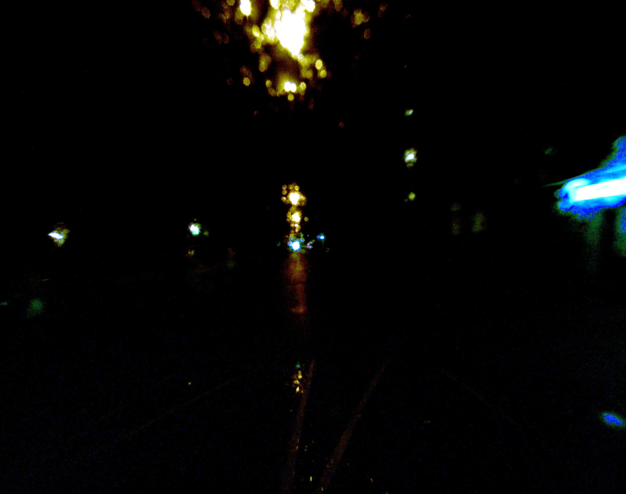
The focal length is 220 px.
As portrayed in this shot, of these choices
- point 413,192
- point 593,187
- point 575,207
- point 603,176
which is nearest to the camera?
point 603,176

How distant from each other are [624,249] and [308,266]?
14070mm

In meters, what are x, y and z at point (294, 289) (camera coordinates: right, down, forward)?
(-0.75, 1.53, 8.30)

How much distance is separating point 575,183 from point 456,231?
6.27m

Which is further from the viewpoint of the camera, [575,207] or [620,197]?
[575,207]

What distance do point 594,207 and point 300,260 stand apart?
19.7 meters

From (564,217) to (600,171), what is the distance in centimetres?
211

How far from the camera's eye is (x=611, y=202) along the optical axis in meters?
5.19

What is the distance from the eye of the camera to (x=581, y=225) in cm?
612

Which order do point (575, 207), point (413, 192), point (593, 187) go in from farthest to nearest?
1. point (413, 192)
2. point (575, 207)
3. point (593, 187)

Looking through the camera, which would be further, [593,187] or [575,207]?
[575,207]

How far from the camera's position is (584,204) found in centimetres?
568

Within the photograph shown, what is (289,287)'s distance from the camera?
349 inches

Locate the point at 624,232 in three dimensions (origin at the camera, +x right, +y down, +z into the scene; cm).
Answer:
(826, -45, 586)

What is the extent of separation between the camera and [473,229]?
10.5 m

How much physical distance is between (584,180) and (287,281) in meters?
9.79

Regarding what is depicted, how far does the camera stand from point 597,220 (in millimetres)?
6077

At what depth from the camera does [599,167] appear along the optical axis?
5.80 m

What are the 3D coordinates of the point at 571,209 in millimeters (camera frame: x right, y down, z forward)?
(7394, -1133, 6328)

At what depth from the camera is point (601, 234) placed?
6.10 metres

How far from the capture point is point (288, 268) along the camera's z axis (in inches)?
634

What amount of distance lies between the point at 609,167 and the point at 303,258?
22.3 m

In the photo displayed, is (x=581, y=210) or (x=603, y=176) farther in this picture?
(x=581, y=210)
